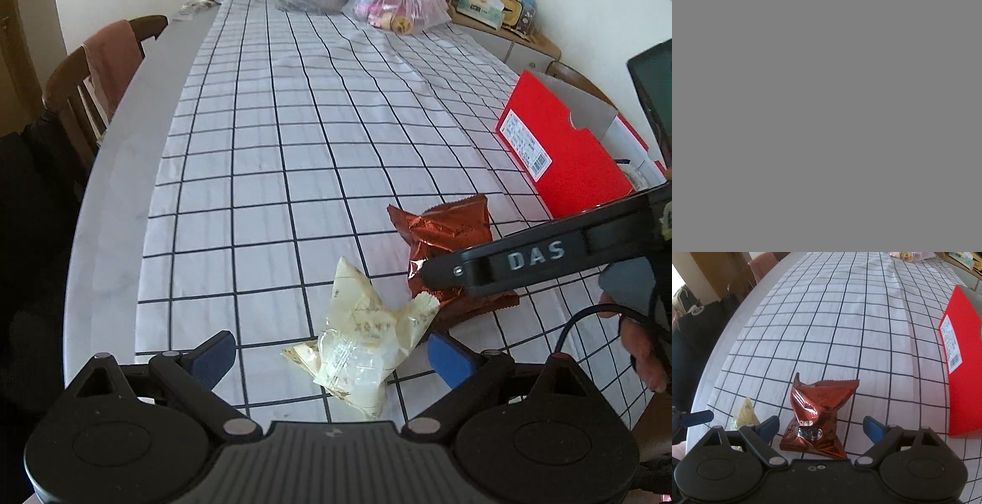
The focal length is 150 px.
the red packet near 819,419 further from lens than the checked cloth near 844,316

no

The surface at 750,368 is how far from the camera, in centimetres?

24.1

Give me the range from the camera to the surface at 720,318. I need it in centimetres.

52.0

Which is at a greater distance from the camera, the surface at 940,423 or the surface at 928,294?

surface at 928,294

